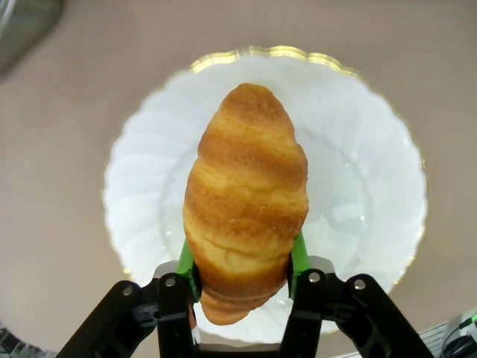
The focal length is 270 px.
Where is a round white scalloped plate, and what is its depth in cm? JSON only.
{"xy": [373, 194], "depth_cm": 13.5}
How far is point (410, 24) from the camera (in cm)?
10.4
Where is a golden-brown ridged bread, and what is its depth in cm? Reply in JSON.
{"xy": [246, 194], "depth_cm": 10.4}
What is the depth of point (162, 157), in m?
0.14
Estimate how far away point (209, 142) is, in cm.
10.8
